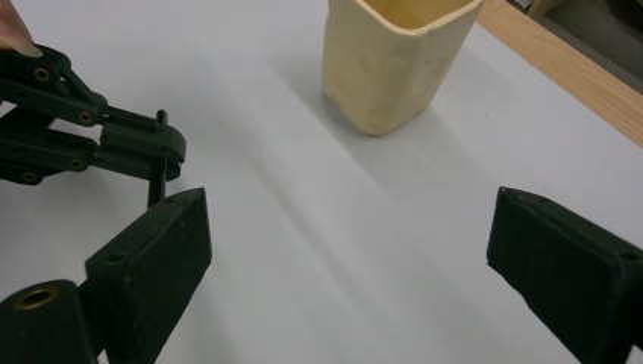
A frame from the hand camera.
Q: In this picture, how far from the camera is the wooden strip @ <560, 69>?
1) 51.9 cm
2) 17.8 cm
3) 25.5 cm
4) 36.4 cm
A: 4)
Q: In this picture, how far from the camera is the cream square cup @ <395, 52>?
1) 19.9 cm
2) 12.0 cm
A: 1)
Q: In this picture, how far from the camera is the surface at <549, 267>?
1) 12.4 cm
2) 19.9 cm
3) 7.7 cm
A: 3)
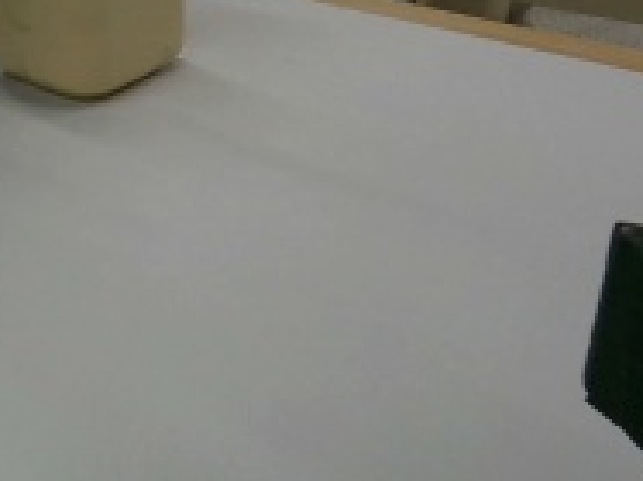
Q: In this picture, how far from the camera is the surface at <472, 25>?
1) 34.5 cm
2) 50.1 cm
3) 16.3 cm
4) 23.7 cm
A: 2)
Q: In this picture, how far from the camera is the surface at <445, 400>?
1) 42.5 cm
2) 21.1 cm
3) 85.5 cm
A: 2)
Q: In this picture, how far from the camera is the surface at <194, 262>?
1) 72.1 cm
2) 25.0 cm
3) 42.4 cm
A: 2)
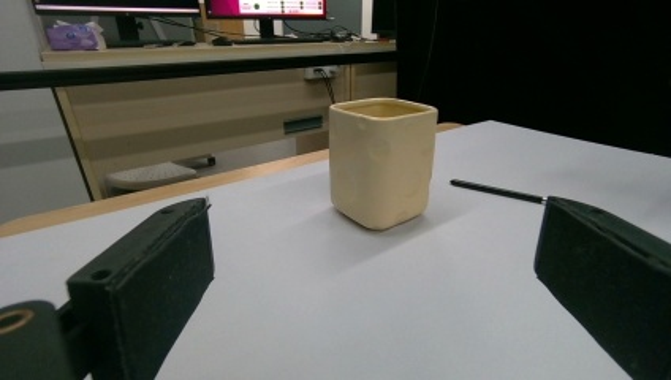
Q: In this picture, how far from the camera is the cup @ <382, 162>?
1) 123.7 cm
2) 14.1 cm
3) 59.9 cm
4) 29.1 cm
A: 4)
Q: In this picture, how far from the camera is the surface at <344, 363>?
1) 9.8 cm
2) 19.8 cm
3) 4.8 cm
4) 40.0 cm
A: 2)
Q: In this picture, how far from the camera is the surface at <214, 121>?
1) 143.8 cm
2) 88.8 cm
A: 1)
